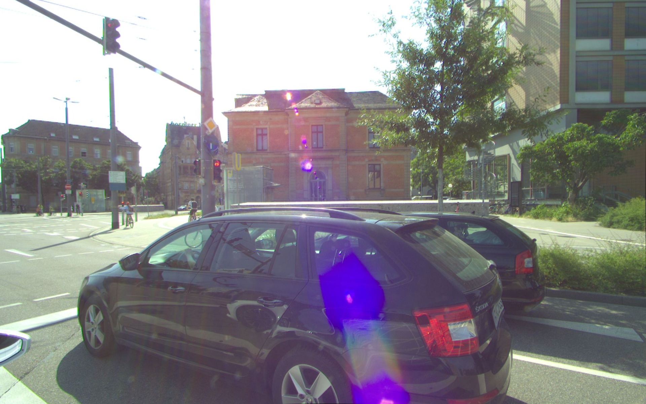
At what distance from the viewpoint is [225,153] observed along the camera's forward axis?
36.2 m

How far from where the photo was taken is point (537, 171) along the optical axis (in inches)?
884

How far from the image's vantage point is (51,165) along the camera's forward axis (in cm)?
7326

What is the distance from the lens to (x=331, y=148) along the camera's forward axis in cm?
3535

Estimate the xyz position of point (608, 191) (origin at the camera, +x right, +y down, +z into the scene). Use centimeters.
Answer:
(2076, -121, 2402)

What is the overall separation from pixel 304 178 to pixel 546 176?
71.0 ft

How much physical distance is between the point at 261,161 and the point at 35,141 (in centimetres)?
6593

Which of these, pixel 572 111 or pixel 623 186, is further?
pixel 623 186

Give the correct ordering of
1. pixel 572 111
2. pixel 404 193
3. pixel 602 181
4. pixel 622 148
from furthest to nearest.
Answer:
1. pixel 404 193
2. pixel 602 181
3. pixel 622 148
4. pixel 572 111

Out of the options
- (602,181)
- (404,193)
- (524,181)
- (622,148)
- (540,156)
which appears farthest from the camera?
(404,193)

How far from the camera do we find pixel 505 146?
31672 mm

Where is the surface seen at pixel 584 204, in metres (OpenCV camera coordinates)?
(17.53, -0.23, 22.17)

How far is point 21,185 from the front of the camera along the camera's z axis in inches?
2742

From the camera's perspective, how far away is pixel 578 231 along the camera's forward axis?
50.0 ft

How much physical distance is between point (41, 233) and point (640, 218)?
30.1 meters

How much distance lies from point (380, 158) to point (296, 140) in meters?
9.24

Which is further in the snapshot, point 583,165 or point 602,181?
point 602,181

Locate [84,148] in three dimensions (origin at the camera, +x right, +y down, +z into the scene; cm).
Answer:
(-5594, -1333, 7747)

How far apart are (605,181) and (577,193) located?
4140mm

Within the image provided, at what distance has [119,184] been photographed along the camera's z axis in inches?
887

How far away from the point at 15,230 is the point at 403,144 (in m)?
24.6

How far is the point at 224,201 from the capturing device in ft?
90.4

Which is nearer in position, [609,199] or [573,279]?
[573,279]
